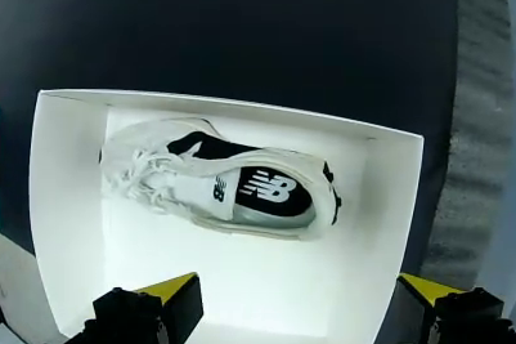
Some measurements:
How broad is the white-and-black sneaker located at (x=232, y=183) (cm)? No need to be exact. Looks like 9 cm.
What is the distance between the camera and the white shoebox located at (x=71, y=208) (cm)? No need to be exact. Its depth is about 26 cm.
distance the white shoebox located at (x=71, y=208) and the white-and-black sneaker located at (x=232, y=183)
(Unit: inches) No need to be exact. I'd say 9 in.
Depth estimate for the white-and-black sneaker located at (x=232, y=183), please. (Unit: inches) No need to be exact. The camera is 10 in from the white-and-black sneaker located at (x=232, y=183).
